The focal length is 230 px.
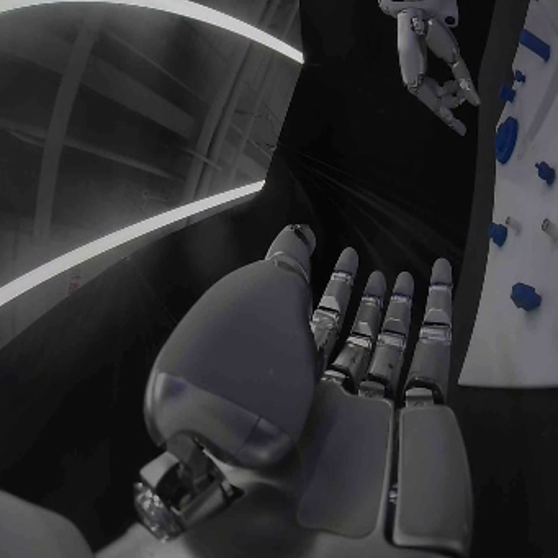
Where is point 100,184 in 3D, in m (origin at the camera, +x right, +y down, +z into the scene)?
(-1.565, -0.618, 1.520)

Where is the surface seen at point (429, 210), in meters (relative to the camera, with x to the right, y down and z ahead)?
(0.769, -0.261, 0.973)

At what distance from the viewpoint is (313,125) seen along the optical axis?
1.265 m

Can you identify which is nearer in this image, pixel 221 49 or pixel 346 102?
pixel 346 102

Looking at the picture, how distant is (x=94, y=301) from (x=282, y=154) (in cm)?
122.8

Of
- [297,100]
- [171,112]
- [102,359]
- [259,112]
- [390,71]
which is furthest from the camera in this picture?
[259,112]

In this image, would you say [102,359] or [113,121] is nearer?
[102,359]

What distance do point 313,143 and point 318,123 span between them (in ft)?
0.357

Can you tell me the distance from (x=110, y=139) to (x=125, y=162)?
230mm

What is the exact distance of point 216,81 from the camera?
1.943 metres

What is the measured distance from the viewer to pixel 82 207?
1.470m

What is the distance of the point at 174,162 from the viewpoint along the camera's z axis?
202.3 cm

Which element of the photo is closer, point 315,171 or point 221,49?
point 315,171

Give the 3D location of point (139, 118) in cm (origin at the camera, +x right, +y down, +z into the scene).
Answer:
(-122.7, -108.9, 153.0)

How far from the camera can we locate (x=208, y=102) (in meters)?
2.003

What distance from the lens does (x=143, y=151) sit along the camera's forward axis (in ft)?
5.605

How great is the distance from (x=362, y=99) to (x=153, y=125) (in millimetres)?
1778

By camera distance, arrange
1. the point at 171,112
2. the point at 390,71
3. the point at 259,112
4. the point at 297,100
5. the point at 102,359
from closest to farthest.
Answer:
1. the point at 102,359
2. the point at 390,71
3. the point at 297,100
4. the point at 171,112
5. the point at 259,112

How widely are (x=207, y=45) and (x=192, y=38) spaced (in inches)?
7.11

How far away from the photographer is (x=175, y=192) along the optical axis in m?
2.192

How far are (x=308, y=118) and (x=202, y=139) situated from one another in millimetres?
1409

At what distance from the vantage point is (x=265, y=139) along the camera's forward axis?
2880mm

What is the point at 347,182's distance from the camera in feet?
3.899
